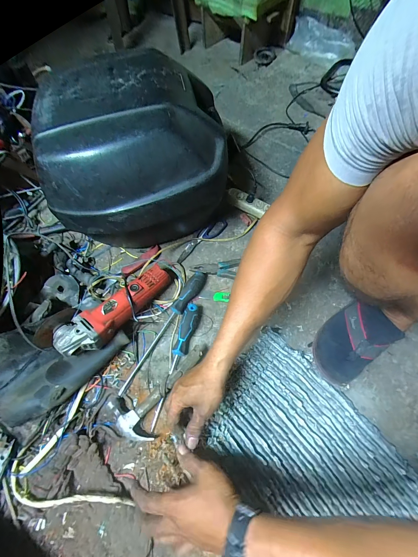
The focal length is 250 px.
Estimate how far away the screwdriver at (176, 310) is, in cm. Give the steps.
Edges: (202, 272), (120, 396)
Real size parallel to the image plane ≈ 32.5 cm
Apparent size = √((202 − 120)² + (396 − 272)²) = 149 px
Distance = focal length × real size ÷ apparent size = 250 × 32.5 ÷ 149 = 54.5 cm
